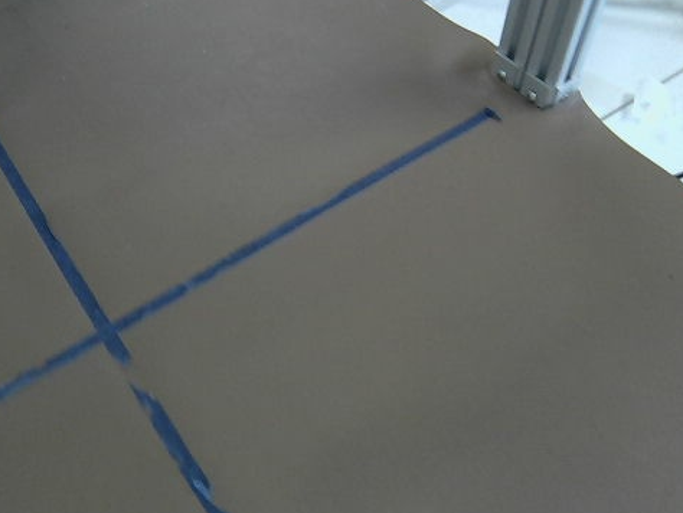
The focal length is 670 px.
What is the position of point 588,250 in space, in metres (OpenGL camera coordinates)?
(0.169, 0.004, -0.466)

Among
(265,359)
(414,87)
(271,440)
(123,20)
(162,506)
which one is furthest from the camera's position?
(123,20)

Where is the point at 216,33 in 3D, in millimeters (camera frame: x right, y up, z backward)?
(-116, 207, -614)

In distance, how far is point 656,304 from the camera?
1.443 ft

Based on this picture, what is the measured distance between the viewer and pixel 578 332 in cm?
42.6

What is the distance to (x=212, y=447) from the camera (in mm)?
377

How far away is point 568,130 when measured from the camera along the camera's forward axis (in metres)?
0.532

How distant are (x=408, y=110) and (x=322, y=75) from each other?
0.279 ft

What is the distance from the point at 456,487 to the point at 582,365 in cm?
11.3

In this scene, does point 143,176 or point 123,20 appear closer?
point 143,176

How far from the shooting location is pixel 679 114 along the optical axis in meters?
0.698

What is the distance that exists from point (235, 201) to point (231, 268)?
0.062 metres

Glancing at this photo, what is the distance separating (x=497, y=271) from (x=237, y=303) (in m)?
0.176

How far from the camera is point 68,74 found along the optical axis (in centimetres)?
57.8

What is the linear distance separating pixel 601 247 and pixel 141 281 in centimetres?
31.5

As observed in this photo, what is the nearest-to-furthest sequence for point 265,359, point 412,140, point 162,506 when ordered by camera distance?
1. point 162,506
2. point 265,359
3. point 412,140

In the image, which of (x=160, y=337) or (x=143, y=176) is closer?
(x=160, y=337)

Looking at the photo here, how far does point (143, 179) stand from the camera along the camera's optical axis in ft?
1.650

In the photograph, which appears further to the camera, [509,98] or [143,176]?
[509,98]

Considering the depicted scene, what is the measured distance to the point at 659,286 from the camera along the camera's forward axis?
0.448m

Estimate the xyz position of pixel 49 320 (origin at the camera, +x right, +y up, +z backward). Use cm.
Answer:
(-19.0, -4.2, -42.5)

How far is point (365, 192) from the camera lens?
49.7 centimetres

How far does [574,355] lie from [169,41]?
0.441 metres
